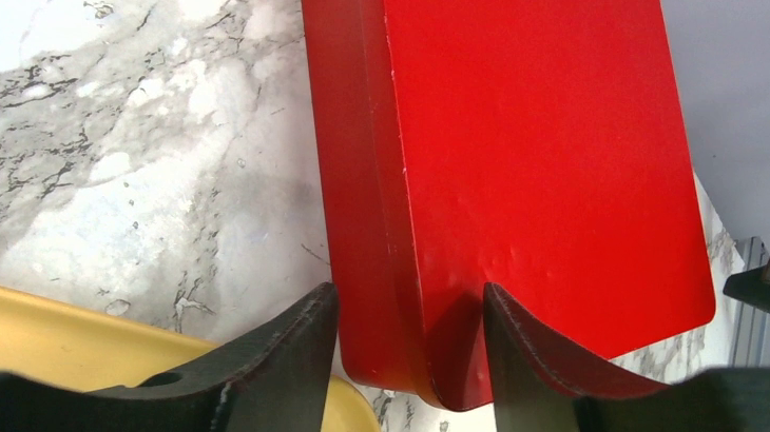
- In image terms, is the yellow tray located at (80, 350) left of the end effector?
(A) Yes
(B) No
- (A)
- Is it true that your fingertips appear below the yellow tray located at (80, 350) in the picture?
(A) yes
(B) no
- (B)
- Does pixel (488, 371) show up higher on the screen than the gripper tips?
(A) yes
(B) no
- (B)
